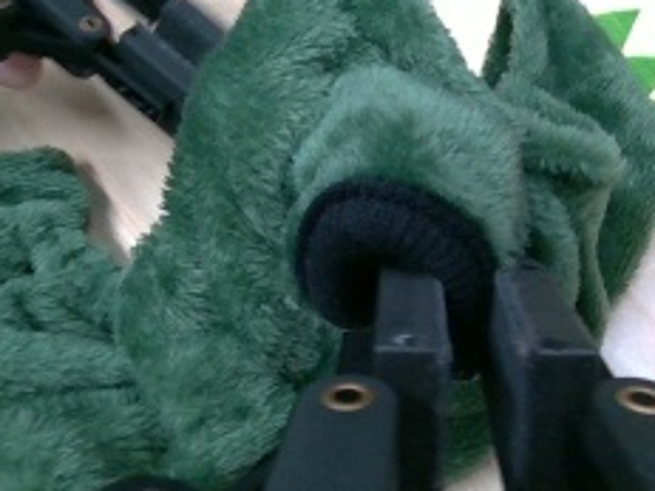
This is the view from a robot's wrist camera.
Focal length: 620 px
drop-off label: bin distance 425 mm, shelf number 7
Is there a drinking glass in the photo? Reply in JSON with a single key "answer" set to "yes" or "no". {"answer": "no"}
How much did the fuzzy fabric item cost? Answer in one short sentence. I can't tell its price from the photo.
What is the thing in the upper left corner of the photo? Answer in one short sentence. It is a black mechanical part that looks like part of a robot gripper.
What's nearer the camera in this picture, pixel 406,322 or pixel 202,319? Pixel 406,322
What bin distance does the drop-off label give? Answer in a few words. 425 mm
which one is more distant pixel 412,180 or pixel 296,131 Pixel 296,131
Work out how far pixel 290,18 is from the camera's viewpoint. About 12.9cm
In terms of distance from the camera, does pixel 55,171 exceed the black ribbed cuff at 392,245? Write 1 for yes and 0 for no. 1
